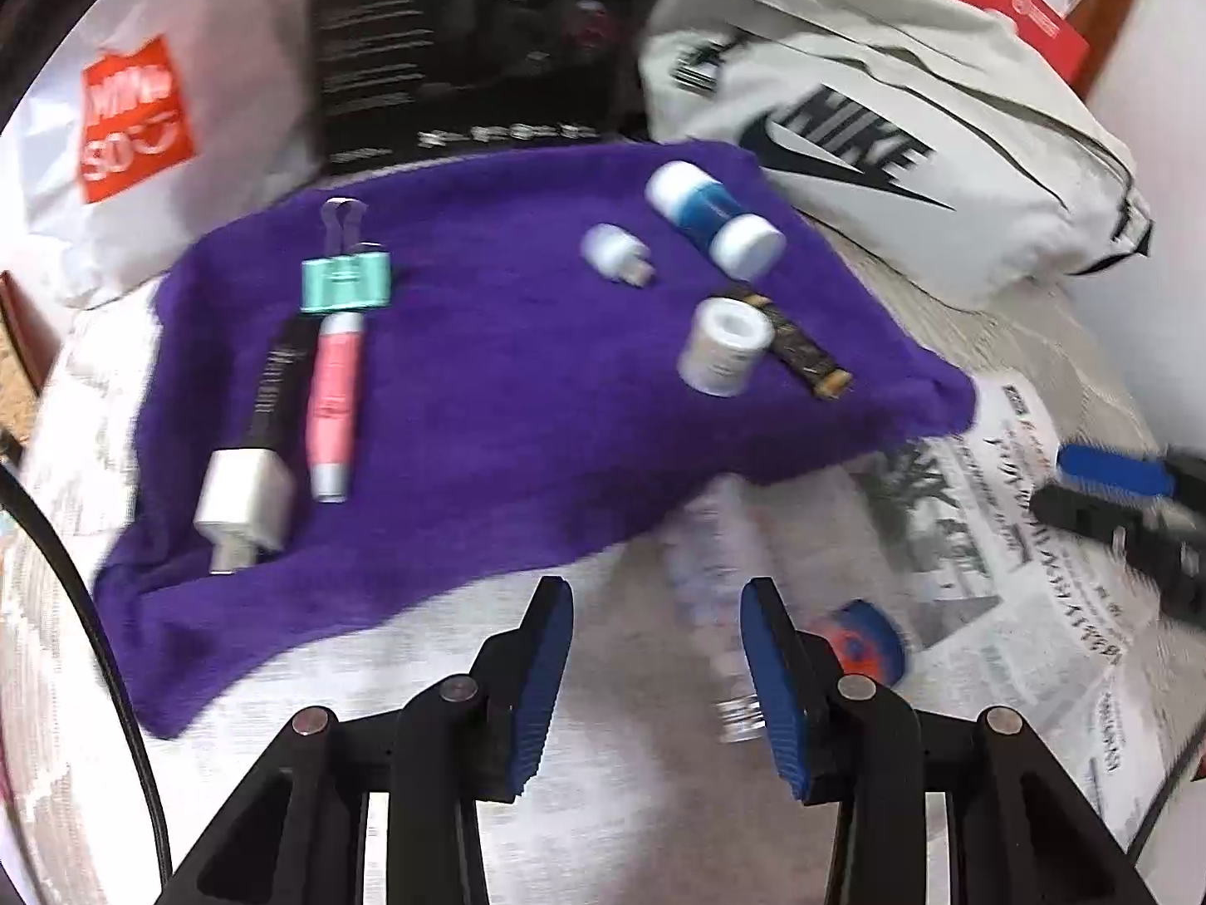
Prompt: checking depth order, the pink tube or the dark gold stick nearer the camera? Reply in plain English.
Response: Comparing the pink tube with the dark gold stick, the nearer to the camera is the pink tube.

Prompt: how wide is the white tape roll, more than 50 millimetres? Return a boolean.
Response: False

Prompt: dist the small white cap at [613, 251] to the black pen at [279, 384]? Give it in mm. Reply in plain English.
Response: The estimated distance from the black pen to the small white cap is 161 millimetres.

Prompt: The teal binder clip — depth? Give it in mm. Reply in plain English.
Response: The teal binder clip sits 192 millimetres from the camera.

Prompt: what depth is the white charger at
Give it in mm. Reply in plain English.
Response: The depth of the white charger is 123 millimetres.

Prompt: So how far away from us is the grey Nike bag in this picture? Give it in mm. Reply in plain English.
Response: The grey Nike bag sits 249 millimetres from the camera.

